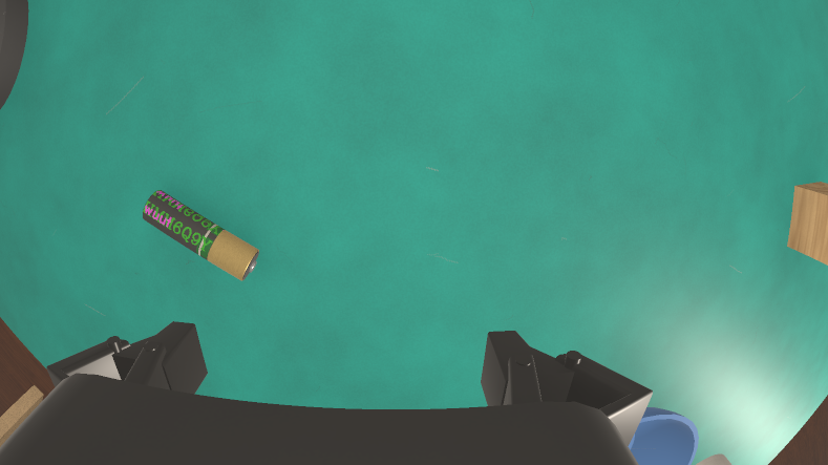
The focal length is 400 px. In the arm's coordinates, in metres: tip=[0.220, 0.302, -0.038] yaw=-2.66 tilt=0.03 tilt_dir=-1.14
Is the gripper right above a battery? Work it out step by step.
Battery: pixel (200, 235)
Spot straight below the gripper: (349, 299)
Offset right in the picture ≈ -0.055 m
Offset up in the picture ≈ 0.031 m
Picture right, in the arm's axes = (cos(yaw), sin(yaw)) = (cos(-2.66), sin(-2.66)) = (-0.886, -0.463)
Picture up, in the arm's axes = (-sin(yaw), cos(yaw)) = (0.463, -0.886)
Move = offset right · picture right + offset up · picture up = -0.055 · (-0.886, -0.463) + 0.031 · (0.463, -0.886) = (0.063, -0.002) m
New position = tip + move = (0.220, 0.302) + (0.063, -0.002) = (0.283, 0.300) m
Length of the move = √(0.063² + (-0.002)²) = 0.063 m
Lined up (within 0.02 m)? 0.063 ≥ 0.02, so no
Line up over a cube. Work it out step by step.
Cube: pixel (816, 222)
Spot straight below the gripper: (349, 299)
Offset right in the picture ≈ 0.258 m
Offset up in the picture ≈ 0.042 m
Picture right, in the arm's axes = (cos(yaw), sin(yaw)) = (cos(-2.66), sin(-2.66)) = (-0.886, -0.463)
Picture up, in the arm's axes = (-sin(yaw), cos(yaw)) = (0.463, -0.886)
Move = offset right · picture right + offset up · picture up = 0.258 · (-0.886, -0.463) + 0.042 · (0.463, -0.886) = (-0.209, -0.157) m
New position = tip + move = (0.220, 0.302) + (-0.209, -0.157) = (0.011, 0.145) m
Length of the move = √((-0.209)² + (-0.157)²) = 0.261 m
Lined up to begin with (within 0.02 m)? 0.261 ≥ 0.02, so no
